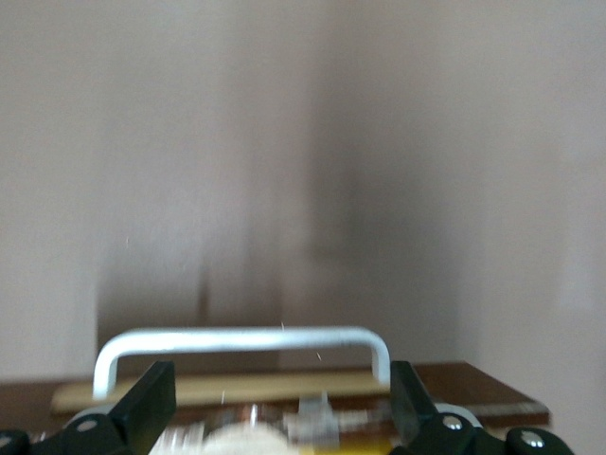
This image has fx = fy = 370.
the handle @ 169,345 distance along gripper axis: 7.6 cm
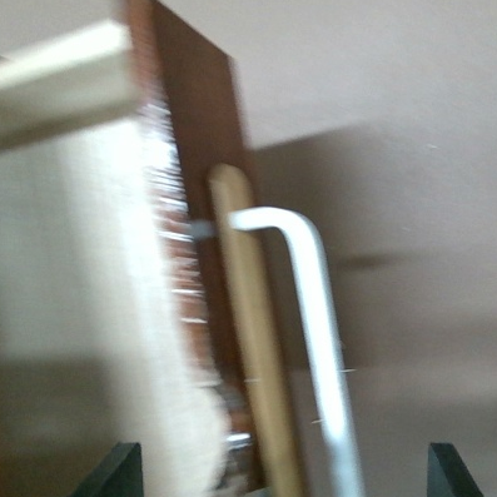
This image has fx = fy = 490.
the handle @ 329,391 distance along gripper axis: 5.0 cm
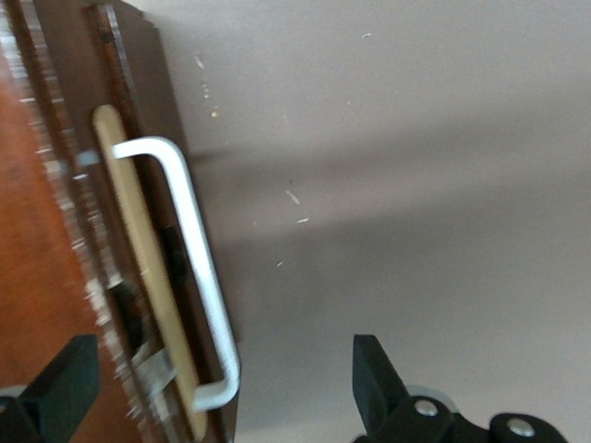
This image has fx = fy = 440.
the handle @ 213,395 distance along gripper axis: 8.1 cm
